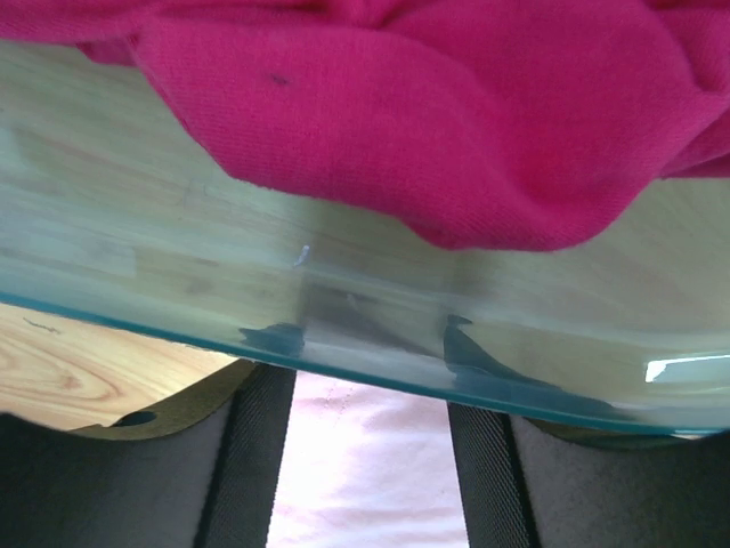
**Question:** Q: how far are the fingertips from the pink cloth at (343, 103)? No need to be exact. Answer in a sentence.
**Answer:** The distance from the fingertips to the pink cloth at (343, 103) is 4 inches.

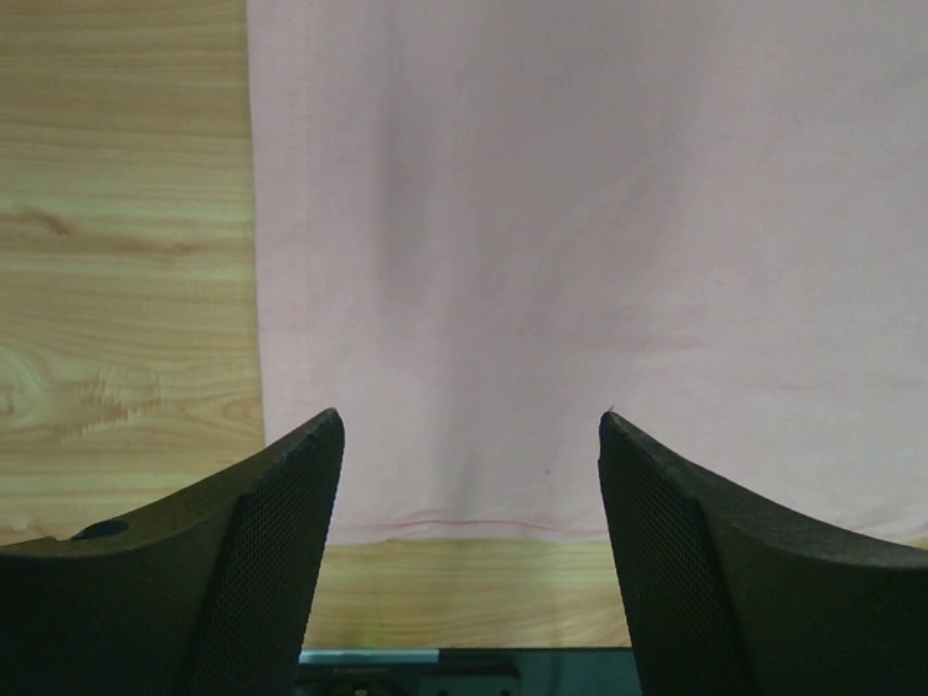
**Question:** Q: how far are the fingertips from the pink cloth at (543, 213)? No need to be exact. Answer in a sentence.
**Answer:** The distance from the fingertips to the pink cloth at (543, 213) is 6 inches.

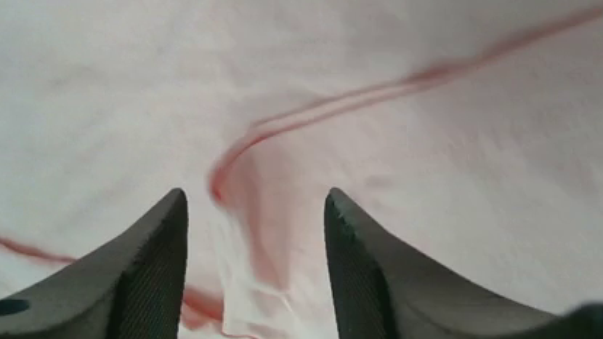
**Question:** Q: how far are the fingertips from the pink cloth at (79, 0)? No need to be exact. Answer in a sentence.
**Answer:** The distance from the fingertips to the pink cloth at (79, 0) is 5 inches.

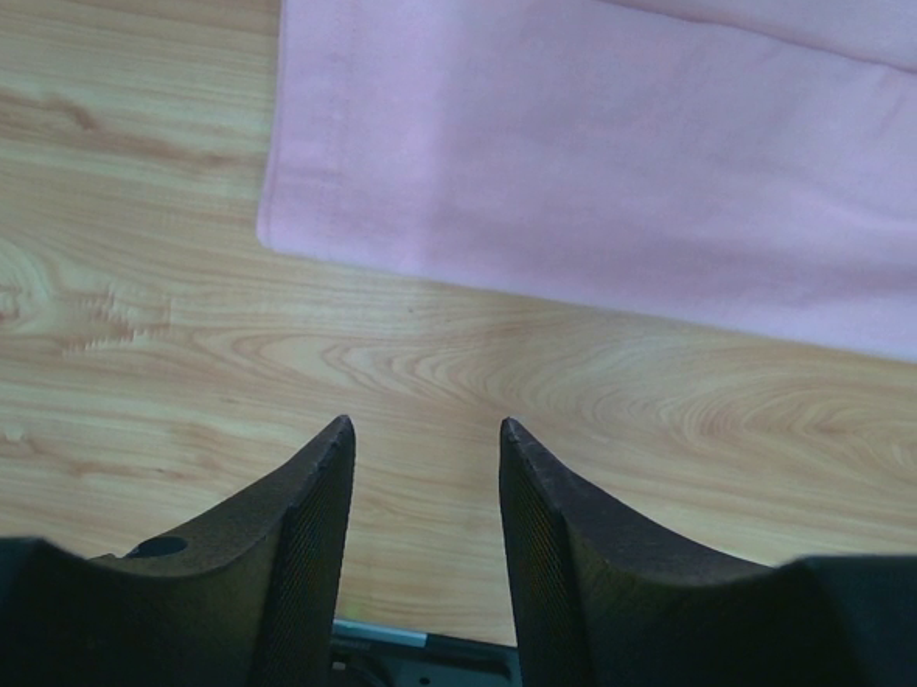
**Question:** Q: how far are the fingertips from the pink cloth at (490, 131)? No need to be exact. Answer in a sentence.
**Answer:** The distance from the fingertips to the pink cloth at (490, 131) is 6 inches.

